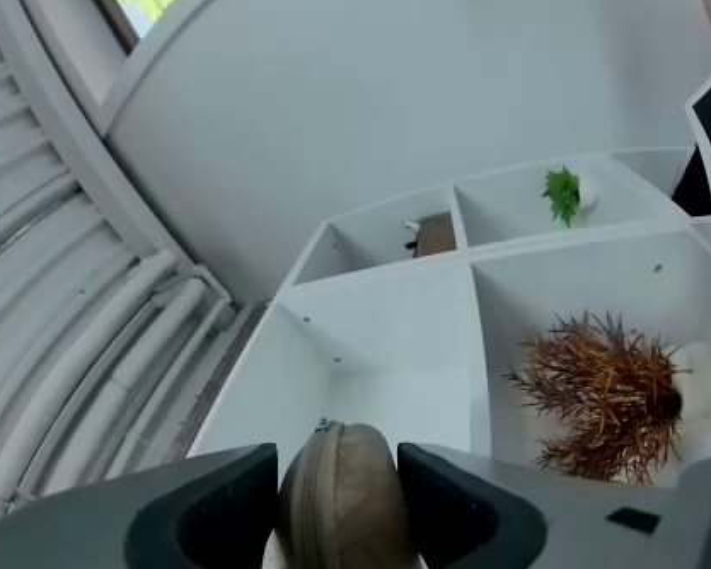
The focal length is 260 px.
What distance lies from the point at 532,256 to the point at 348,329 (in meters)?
0.309

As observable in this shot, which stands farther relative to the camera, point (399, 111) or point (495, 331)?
point (399, 111)

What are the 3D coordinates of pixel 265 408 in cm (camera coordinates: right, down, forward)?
(-14.2, 19.5, 36.1)

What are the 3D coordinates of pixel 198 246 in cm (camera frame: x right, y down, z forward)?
(-73.7, -19.9, 110.0)

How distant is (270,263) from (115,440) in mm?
889

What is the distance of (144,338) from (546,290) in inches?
42.26

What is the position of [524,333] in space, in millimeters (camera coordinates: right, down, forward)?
(258, 68, 355)

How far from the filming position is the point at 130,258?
1039 mm

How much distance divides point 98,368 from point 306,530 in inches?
49.76

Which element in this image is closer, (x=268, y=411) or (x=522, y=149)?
(x=268, y=411)

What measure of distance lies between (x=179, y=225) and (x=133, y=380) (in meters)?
0.726

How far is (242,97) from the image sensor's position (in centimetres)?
63.9

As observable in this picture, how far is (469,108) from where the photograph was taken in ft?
1.852

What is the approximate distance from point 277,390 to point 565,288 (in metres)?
0.459

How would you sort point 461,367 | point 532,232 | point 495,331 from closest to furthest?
point 495,331 → point 461,367 → point 532,232

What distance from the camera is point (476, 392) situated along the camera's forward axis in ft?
0.626

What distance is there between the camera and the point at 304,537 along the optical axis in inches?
2.14

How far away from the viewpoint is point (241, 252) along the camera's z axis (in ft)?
3.494

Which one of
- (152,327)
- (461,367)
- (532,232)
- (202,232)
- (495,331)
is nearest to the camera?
(495,331)

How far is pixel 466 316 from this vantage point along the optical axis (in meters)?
0.258

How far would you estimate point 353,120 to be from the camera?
640mm

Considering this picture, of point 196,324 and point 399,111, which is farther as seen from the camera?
point 196,324

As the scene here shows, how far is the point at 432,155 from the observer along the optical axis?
2.162 feet
